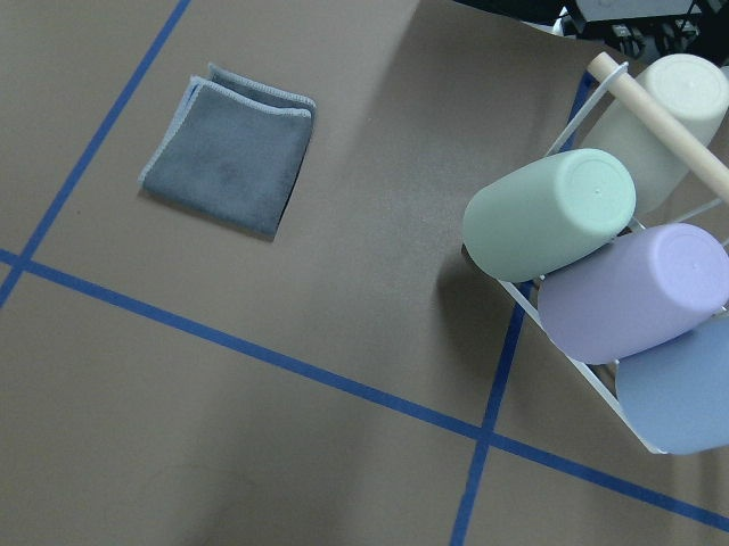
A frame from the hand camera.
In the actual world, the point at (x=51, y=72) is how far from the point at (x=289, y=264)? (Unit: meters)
About 0.30 meters apart.
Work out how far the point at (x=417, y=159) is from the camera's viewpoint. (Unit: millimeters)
Roughly 479 millimeters from the viewpoint.
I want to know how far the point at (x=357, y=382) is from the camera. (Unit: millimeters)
Its depth is about 416 millimeters.
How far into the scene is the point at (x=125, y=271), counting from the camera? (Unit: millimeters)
It's 435 millimeters away.
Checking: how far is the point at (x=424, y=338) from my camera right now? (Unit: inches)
About 17 inches.
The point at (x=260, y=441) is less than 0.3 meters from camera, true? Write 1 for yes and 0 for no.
0
